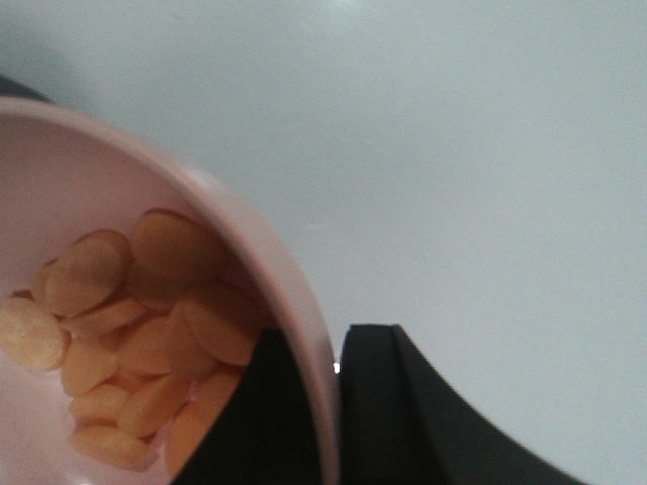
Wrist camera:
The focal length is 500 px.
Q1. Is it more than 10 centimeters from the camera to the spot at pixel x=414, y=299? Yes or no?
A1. yes

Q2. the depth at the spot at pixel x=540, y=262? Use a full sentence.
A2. In this image, the depth of the spot at pixel x=540, y=262 is roughly 0.276 meters.

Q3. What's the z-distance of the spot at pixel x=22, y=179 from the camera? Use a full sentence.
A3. From where the picture was taken, the spot at pixel x=22, y=179 is about 0.126 meters away.

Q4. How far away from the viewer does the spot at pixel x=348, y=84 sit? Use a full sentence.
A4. Measured from the camera, the spot at pixel x=348, y=84 is 0.292 meters away.

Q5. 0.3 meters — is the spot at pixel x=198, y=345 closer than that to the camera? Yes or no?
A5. yes

